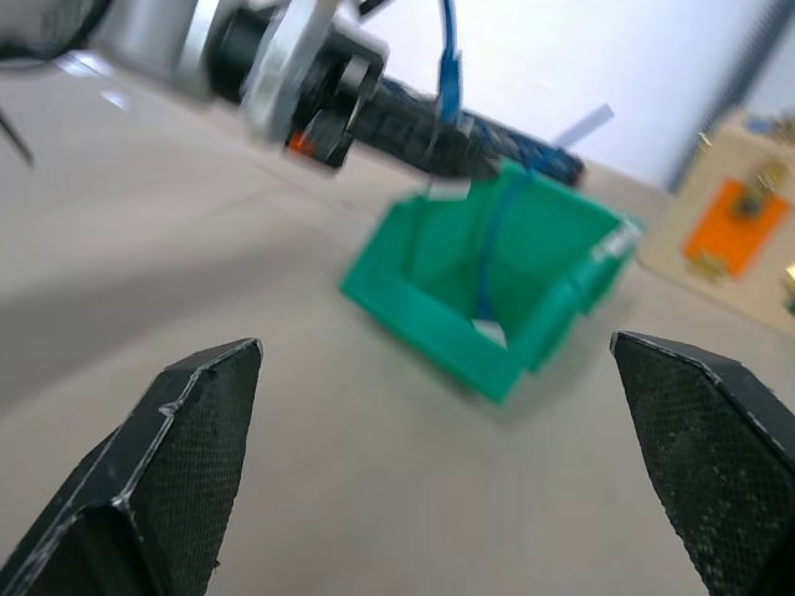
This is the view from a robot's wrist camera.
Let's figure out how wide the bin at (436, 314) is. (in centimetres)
11.5
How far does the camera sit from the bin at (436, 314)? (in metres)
0.276
